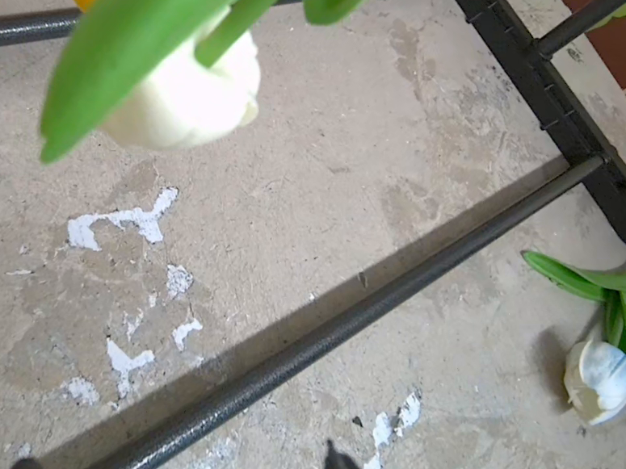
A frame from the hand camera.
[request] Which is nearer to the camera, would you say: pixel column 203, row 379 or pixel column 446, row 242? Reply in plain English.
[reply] Closer: pixel column 203, row 379
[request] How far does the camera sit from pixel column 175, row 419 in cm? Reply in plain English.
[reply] Close to 21.1 centimeters.
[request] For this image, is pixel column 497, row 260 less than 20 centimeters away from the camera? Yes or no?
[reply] no
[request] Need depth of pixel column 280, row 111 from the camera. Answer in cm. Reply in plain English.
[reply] I'd estimate 32.8 centimeters.
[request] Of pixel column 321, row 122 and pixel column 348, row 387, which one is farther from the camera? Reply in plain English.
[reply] Pixel column 321, row 122, I'd say.
